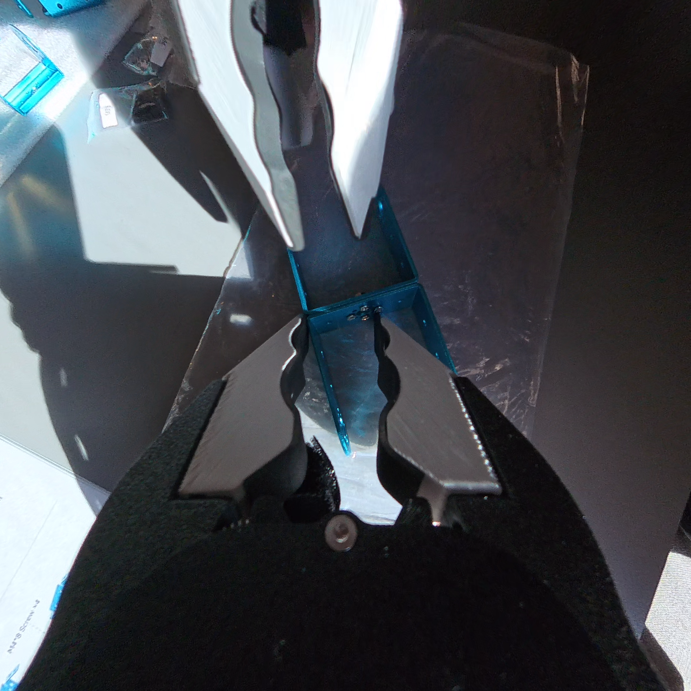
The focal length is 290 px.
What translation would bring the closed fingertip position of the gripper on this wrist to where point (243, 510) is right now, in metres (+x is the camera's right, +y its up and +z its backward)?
(-0.023, -0.051, 0.088)

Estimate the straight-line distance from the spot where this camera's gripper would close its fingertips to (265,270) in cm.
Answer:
5.8

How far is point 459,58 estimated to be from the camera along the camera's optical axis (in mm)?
193

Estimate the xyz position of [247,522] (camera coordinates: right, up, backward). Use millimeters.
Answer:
(-23, -41, -67)

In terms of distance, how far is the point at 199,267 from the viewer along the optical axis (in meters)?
0.174

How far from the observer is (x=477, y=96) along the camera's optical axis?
186 mm

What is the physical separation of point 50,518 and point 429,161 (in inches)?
11.19

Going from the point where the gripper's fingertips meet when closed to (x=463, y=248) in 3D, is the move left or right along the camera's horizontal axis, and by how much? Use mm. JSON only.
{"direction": "right", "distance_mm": 67}

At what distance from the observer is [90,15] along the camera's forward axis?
23.1cm

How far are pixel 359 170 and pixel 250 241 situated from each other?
3.84 inches

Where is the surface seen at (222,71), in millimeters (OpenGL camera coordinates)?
(-42, 95, -100)

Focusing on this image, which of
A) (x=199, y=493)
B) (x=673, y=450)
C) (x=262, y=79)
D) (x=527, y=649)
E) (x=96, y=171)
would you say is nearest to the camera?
(x=527, y=649)

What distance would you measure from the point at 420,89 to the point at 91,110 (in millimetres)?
234

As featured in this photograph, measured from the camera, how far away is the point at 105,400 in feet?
0.520

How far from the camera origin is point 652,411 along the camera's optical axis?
138 mm

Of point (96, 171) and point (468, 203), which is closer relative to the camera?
point (468, 203)

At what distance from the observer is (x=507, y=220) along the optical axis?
0.543ft

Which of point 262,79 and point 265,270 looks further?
point 265,270

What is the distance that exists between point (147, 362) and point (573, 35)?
0.337 meters

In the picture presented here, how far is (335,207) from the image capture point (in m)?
0.175

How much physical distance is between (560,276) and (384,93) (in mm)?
129

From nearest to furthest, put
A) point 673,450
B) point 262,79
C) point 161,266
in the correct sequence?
1. point 262,79
2. point 673,450
3. point 161,266

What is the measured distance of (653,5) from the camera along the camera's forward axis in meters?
0.190

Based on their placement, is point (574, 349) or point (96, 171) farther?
point (96, 171)

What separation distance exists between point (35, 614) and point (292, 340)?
177 mm

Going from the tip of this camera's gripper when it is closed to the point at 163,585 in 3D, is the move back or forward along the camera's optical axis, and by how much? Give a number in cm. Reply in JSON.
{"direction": "back", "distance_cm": 10.8}

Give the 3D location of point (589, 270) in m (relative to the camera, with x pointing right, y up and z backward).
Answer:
(0.131, 0.040, -0.155)
